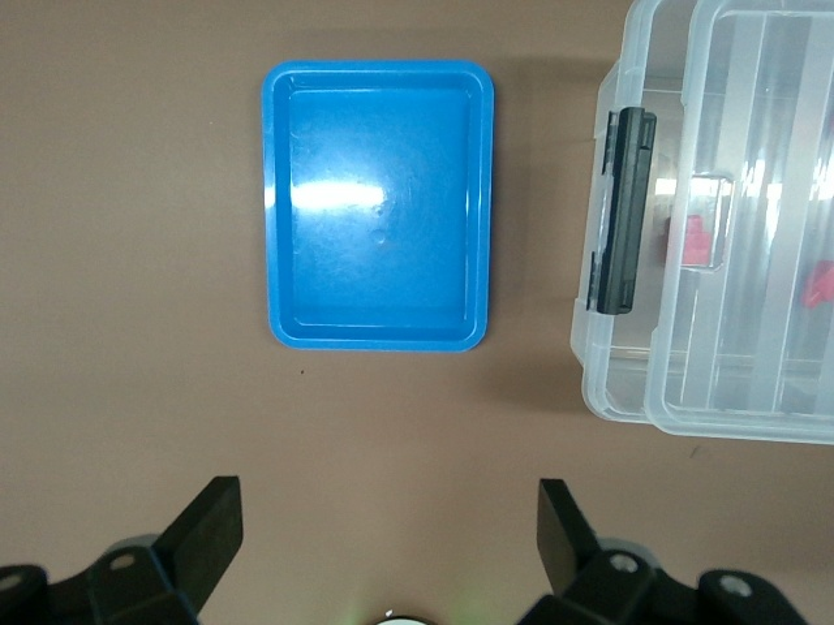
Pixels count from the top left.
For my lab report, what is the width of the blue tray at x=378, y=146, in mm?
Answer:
261 millimeters
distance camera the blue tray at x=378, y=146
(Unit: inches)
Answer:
23.7 inches
